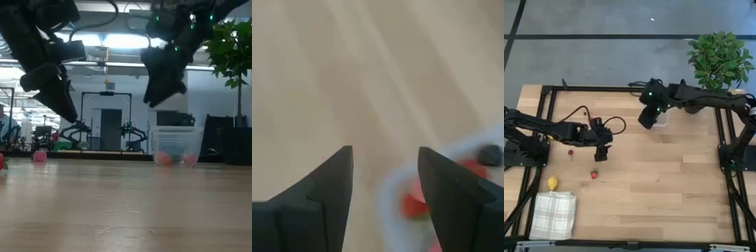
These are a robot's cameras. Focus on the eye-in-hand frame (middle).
Side offset from my fingertips to the dark berry at (489, 153) (cm)? -> right: 10.7
Along the line the hand is pointing, how far ahead of the fingertips does the dark berry at (489, 153) lie (cm)? -> 9.3
